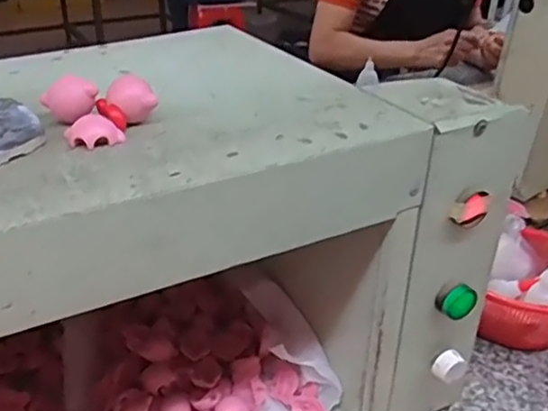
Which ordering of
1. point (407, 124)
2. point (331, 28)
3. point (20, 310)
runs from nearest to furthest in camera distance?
1. point (20, 310)
2. point (407, 124)
3. point (331, 28)

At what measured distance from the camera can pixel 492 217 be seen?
451mm

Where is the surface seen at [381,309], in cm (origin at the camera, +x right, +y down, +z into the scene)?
(7.8, 7.6, 45.4)

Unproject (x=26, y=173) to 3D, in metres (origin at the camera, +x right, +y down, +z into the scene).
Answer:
(-0.133, -0.017, 0.316)

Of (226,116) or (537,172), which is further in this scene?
(537,172)

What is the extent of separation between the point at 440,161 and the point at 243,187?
0.15 metres

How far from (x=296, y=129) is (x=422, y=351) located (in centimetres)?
24.4

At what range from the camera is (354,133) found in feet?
1.24

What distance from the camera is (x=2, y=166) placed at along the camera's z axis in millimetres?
321

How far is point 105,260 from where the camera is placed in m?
0.31

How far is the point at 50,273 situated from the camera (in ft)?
0.97

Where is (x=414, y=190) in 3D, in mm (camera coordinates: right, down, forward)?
(91, -10, 410)

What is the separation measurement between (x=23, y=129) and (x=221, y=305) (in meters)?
0.32

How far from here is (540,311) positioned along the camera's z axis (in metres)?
0.59

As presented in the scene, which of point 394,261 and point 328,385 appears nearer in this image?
point 394,261

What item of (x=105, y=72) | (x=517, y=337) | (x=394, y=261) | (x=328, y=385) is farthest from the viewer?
(x=517, y=337)

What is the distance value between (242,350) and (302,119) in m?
0.27

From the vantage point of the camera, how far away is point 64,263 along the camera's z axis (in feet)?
0.98

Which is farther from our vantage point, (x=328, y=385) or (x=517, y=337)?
(x=517, y=337)

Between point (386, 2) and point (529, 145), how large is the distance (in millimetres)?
654

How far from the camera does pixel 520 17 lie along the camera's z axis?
0.79 meters

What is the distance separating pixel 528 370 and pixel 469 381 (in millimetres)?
62

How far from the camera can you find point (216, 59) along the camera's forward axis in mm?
504
